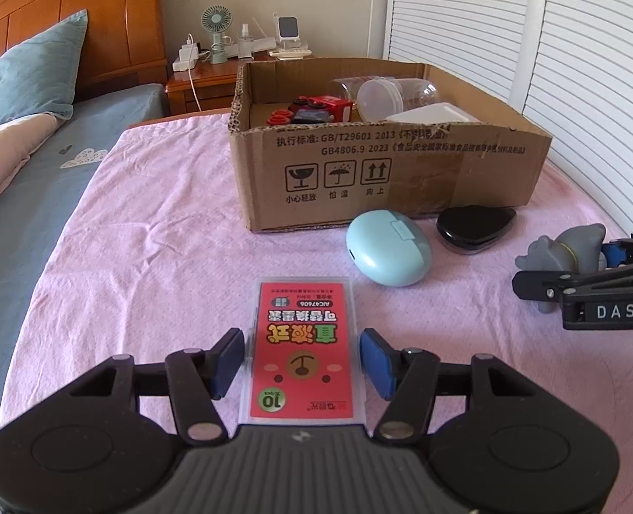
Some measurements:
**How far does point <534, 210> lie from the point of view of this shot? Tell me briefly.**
26.3cm, roughly.

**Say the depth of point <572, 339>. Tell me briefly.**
16.3cm.

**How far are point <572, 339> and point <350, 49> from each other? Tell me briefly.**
approx 132.8cm

